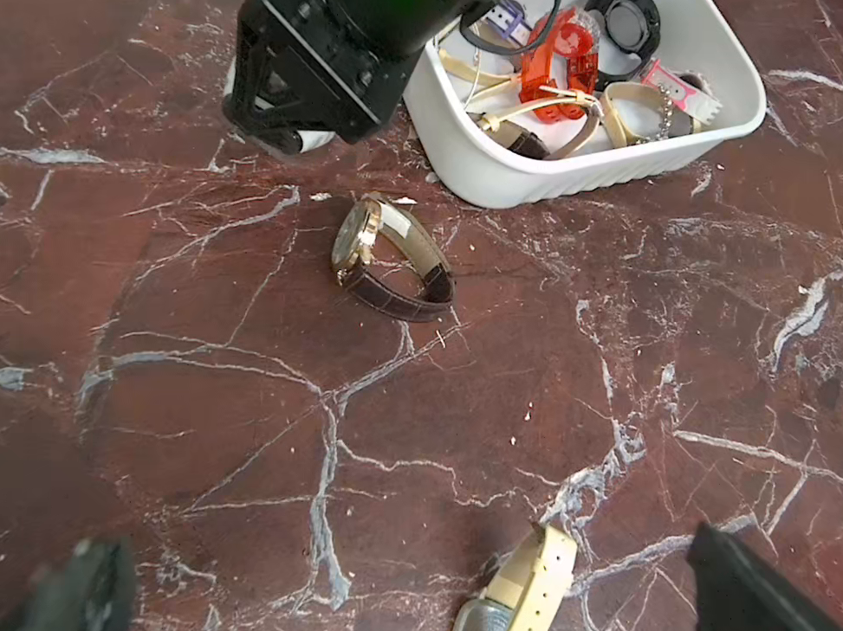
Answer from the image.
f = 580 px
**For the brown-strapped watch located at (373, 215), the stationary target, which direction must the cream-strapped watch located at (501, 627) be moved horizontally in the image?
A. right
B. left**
B

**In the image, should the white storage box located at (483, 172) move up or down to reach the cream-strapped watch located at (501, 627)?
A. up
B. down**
B

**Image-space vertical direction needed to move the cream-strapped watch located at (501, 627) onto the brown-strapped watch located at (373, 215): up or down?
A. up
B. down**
A

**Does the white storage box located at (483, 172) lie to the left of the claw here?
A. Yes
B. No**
B

